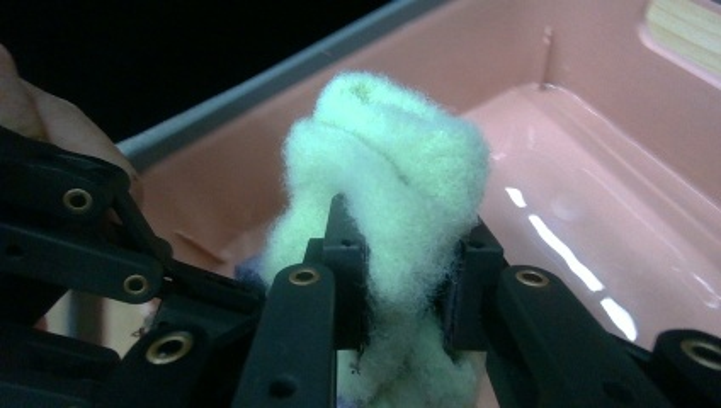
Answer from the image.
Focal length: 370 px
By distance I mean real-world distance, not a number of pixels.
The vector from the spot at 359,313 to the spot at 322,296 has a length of 0.7 inches.
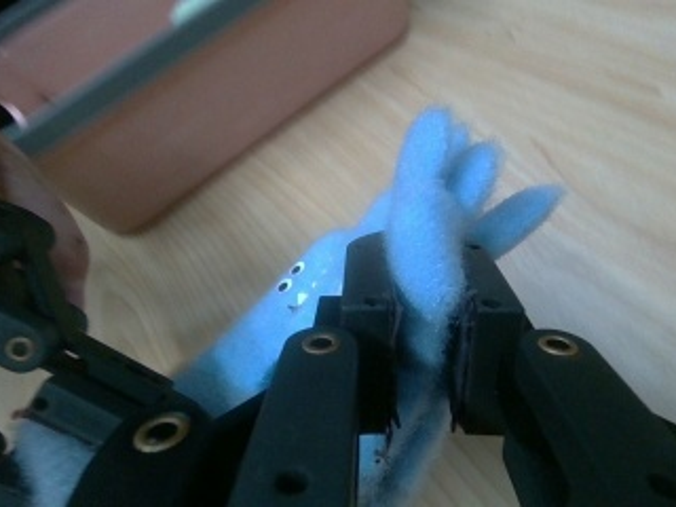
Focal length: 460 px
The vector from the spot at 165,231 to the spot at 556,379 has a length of 10.3 inches.
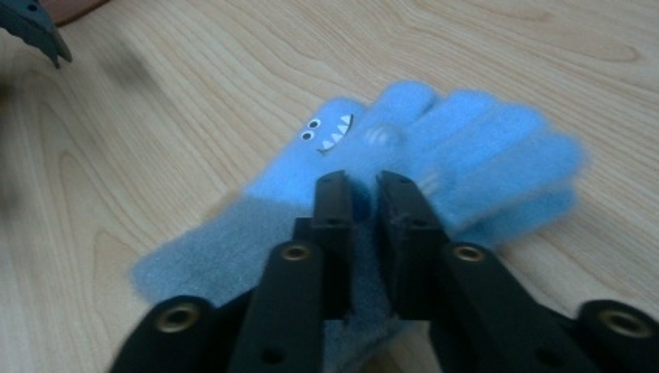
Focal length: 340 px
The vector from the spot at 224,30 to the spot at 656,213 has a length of 8.6 inches.
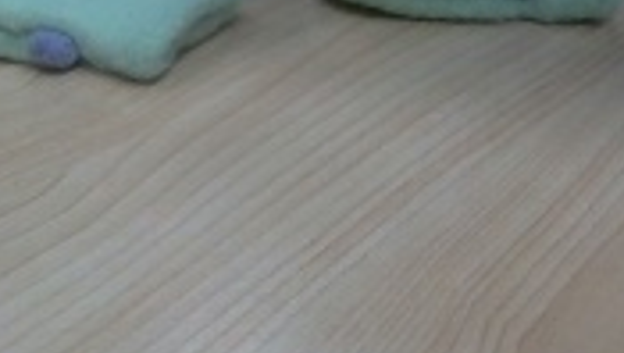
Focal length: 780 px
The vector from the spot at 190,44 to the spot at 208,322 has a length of 4.9 inches.
